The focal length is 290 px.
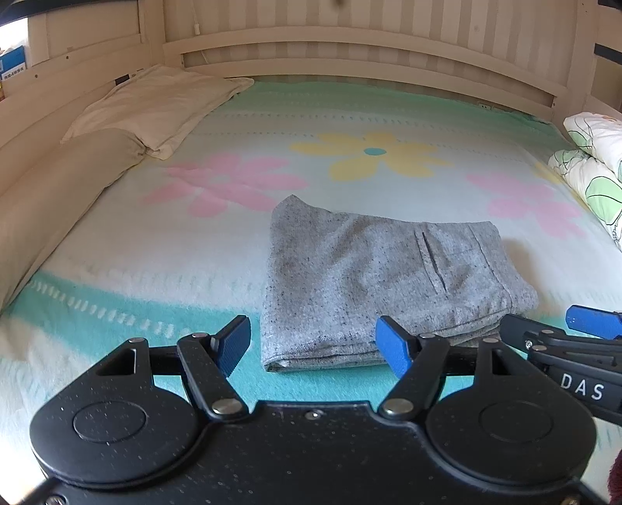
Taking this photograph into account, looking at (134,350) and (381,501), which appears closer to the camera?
(381,501)

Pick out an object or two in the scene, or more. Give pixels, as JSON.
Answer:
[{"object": "flowered blanket", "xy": [156, 241]}]

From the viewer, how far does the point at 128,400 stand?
0.181 ft

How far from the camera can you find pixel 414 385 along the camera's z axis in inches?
2.73

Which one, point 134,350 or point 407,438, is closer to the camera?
point 407,438

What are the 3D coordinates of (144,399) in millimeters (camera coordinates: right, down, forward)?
(-43, 36, 57)

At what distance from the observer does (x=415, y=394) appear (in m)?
0.07

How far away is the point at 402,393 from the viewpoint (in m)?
0.07

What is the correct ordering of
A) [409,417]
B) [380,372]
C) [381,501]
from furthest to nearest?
[380,372]
[409,417]
[381,501]

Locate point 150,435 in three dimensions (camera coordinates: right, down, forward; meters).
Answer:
(-0.035, 0.038, 0.046)

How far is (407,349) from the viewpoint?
0.10m

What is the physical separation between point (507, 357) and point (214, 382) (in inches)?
3.61

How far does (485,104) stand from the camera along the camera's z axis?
0.89 meters

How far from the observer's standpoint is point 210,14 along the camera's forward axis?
30.32 inches

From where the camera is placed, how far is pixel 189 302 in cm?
31.8

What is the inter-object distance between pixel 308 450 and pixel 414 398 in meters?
0.03

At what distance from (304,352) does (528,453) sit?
20.4 cm
